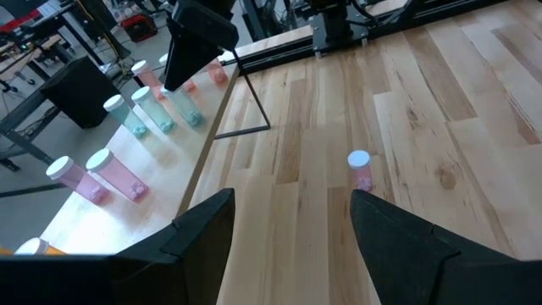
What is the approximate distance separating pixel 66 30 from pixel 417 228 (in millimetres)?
4811

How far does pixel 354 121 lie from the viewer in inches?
18.81

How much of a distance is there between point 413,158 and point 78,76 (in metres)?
3.517

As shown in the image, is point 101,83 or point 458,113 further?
point 101,83

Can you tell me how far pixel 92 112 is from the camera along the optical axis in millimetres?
2983

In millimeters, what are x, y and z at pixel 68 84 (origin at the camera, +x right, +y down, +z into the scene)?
(-2119, -728, 2807)

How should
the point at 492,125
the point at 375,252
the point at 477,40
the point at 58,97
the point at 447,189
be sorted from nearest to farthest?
the point at 375,252 → the point at 447,189 → the point at 492,125 → the point at 477,40 → the point at 58,97

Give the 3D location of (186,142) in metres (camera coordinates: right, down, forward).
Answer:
(-0.110, -0.015, 0.349)

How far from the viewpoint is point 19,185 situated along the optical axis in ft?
8.876

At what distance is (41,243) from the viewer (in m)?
0.219

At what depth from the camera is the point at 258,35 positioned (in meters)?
1.857

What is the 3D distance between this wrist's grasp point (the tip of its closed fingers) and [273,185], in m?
0.340

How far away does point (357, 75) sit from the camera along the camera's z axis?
0.562 meters

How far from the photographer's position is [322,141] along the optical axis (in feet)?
1.549

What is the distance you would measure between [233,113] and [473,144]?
0.460 meters

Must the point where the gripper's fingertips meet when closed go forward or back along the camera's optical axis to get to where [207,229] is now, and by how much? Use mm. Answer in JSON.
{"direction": "back", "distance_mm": 38}

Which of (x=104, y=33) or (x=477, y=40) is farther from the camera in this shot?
(x=104, y=33)

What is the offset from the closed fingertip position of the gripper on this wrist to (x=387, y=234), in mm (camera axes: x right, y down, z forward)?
(23, 4, -30)

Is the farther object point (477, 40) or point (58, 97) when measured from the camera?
point (58, 97)

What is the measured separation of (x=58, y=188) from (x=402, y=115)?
113.76 inches

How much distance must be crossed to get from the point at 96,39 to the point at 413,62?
452.7 centimetres

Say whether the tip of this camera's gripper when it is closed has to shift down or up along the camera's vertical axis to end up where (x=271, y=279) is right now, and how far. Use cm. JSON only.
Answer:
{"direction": "down", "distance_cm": 14.0}

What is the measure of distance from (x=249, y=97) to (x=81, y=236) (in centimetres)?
44.9

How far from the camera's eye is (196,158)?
319 millimetres

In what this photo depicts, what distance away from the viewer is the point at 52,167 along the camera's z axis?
1.004ft

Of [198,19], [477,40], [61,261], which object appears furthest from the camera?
[477,40]

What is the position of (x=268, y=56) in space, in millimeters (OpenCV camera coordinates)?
(-13, -265, 739)
